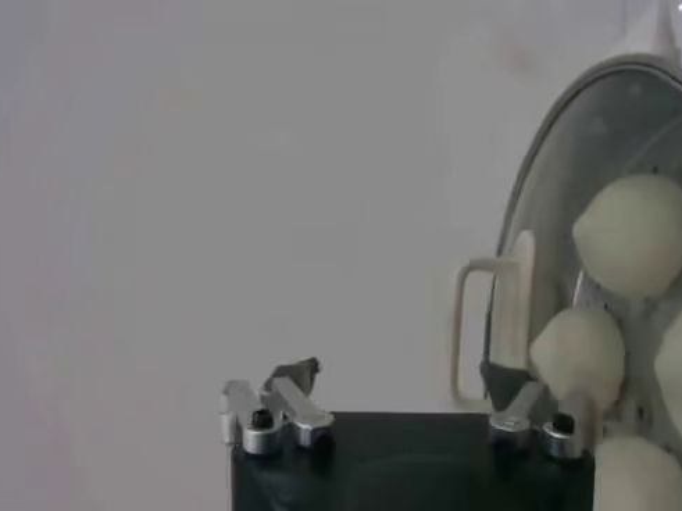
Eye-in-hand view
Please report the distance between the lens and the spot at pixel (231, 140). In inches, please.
24.3
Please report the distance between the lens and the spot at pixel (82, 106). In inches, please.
25.5
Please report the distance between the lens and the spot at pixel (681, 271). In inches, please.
9.2
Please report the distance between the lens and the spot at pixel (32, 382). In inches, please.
25.0
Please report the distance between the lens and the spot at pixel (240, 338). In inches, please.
24.2
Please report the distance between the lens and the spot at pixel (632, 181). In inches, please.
9.8
